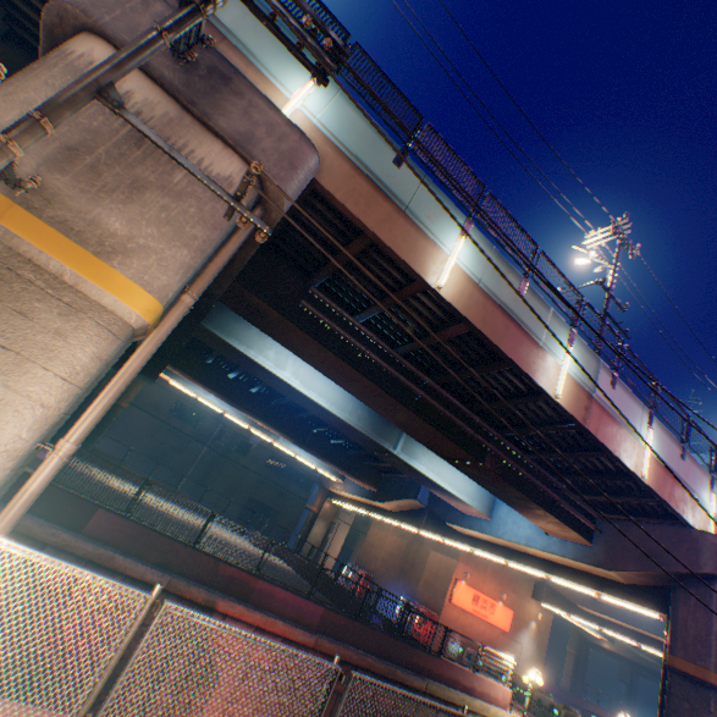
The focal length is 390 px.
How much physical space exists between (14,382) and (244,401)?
22.3 metres

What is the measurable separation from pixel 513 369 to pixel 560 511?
833 centimetres

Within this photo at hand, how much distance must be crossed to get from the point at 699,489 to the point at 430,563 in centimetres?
2088

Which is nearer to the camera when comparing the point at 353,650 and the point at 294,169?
the point at 294,169

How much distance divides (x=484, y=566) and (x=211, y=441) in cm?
3096

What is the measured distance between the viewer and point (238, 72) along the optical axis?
6.70m

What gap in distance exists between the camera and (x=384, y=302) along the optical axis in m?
10.8

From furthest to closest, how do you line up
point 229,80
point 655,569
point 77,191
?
1. point 655,569
2. point 229,80
3. point 77,191

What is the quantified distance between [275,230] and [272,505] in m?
43.8

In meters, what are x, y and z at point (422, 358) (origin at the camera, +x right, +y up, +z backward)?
(2.12, 0.02, -12.93)

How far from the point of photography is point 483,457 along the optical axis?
14.2 metres

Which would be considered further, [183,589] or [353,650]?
[353,650]

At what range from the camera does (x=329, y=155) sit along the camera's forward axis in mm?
8447

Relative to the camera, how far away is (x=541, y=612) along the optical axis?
33.1 m

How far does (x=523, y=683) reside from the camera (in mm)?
25125

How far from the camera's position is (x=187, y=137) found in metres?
6.18

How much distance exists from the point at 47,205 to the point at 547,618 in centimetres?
4202

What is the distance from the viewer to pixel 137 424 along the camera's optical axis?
41.6 metres

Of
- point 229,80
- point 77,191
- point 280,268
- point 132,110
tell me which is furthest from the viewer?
point 280,268

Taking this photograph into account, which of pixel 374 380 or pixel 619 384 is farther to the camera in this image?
pixel 619 384

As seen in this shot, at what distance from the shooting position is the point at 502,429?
14.3 m

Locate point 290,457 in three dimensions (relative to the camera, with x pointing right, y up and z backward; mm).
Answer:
(-8466, -12247, -49358)

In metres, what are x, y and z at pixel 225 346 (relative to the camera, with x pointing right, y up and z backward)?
(-5.46, 0.53, -16.19)
